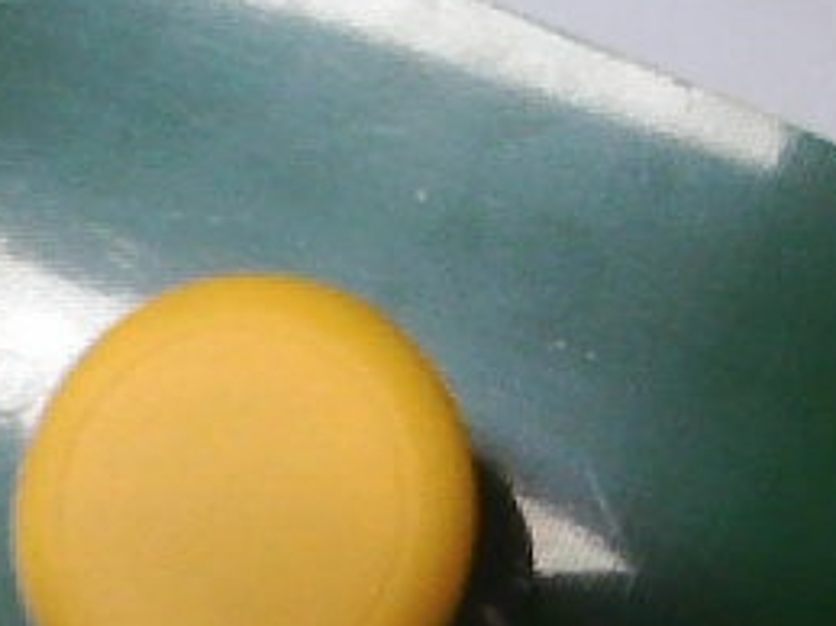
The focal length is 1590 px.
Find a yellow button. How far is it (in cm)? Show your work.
Pixel: (250, 475)
Edges: (17, 517), (476, 517)
Apparent span = 476 - 17 = 459 px
True span ≈ 3.7 cm
Depth = focal length * true span / apparent span = 1590 * 3.7 / 459 = 12.8 cm
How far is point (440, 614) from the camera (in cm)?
12.5
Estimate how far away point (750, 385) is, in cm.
19.6
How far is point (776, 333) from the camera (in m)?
0.197
